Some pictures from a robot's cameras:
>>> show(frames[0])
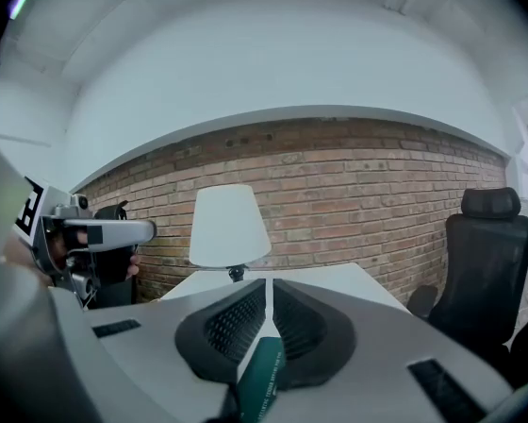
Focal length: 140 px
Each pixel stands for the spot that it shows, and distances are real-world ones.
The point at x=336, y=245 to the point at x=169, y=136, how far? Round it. Approx. 92 cm
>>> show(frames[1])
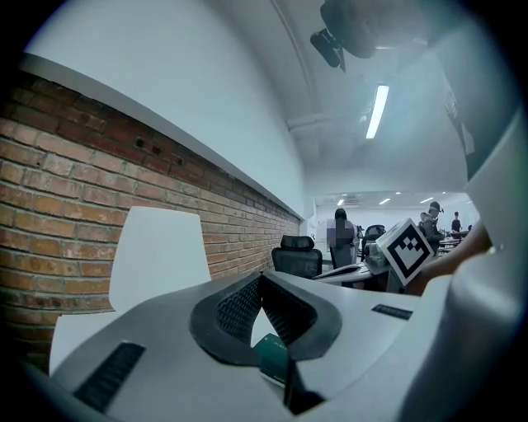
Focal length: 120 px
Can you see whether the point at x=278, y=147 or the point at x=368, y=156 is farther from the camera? The point at x=368, y=156
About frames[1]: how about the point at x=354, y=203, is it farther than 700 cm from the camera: Nope
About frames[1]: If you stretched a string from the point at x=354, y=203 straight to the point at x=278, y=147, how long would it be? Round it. Approx. 373 cm
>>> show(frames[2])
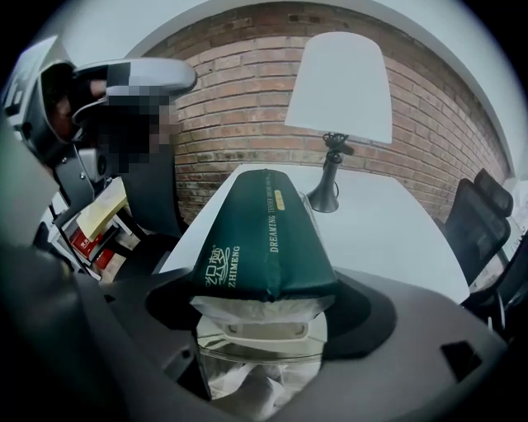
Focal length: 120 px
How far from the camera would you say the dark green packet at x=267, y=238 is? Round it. Approx. 10 cm
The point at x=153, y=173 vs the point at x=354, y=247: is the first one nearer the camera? Nope
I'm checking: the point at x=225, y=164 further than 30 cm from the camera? Yep
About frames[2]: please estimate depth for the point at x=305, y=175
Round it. Approx. 47 cm
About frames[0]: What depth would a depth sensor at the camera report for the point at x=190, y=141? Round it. Approx. 66 cm
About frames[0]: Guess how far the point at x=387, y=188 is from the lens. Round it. Approx. 55 cm
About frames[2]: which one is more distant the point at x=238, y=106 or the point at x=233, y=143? The point at x=233, y=143
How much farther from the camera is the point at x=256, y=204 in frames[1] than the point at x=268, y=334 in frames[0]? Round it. 83 cm
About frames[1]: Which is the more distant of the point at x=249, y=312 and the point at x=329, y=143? The point at x=329, y=143
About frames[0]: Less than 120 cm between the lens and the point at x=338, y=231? Yep
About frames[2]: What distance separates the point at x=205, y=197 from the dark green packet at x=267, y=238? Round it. Approx. 79 cm
